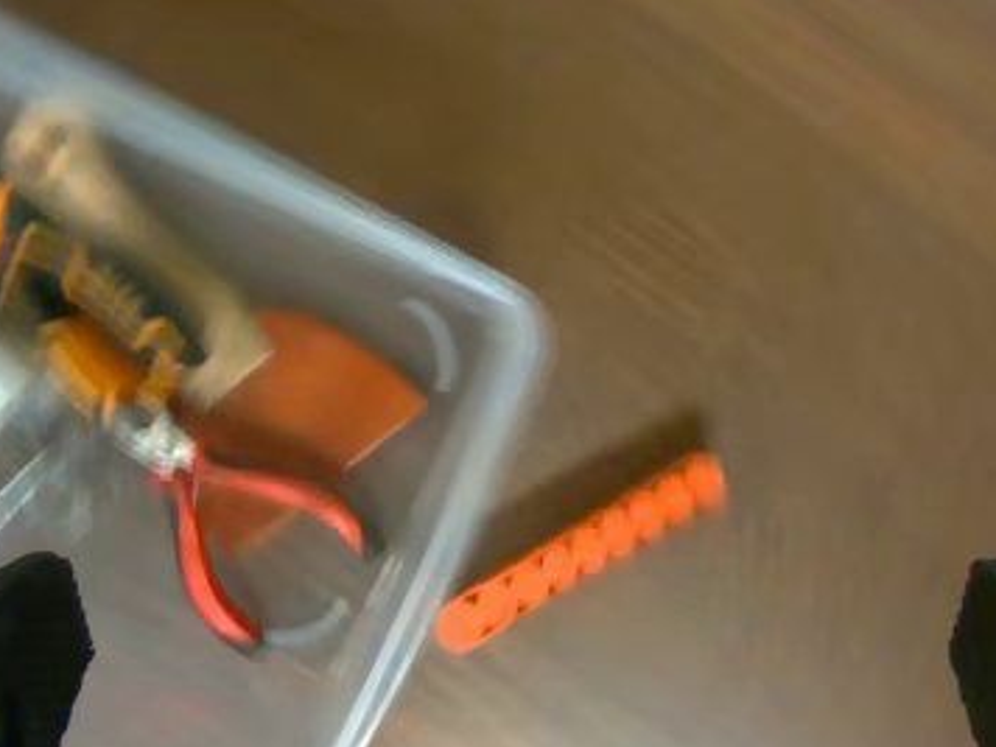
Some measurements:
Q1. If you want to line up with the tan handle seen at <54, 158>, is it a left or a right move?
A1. Left.

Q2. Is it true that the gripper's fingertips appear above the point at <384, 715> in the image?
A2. Yes.

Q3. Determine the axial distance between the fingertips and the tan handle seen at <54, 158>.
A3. 265mm.

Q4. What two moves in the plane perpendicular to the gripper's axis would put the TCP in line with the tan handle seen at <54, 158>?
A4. 179mm to the left, 36mm down.

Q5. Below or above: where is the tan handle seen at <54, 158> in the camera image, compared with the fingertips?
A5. Above.

